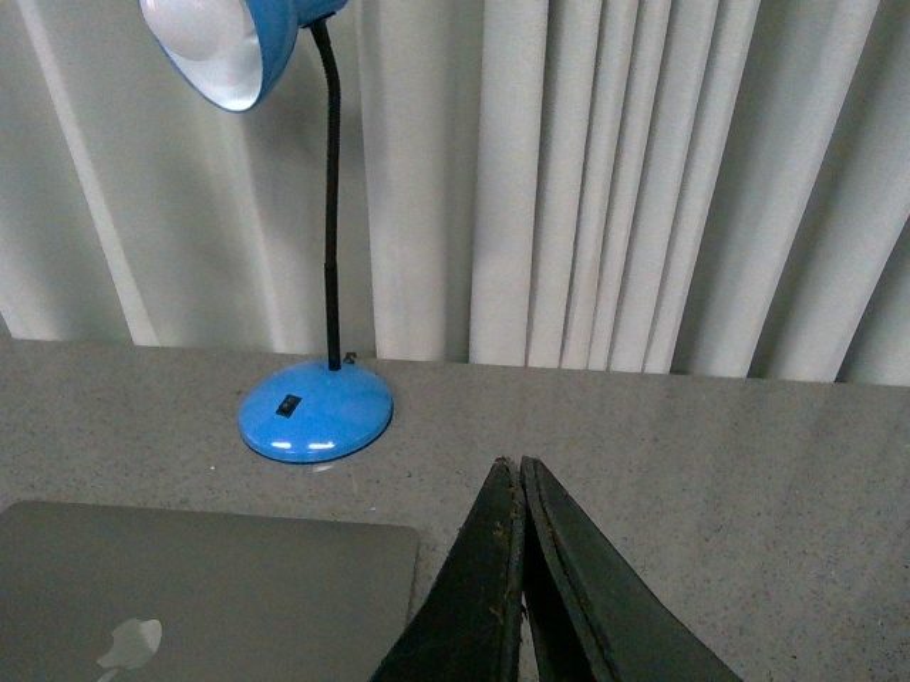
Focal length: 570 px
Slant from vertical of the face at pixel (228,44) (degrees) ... 31 degrees
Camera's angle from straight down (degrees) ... 60 degrees
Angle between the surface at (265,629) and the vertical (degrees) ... 90 degrees
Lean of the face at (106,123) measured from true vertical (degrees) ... 2 degrees
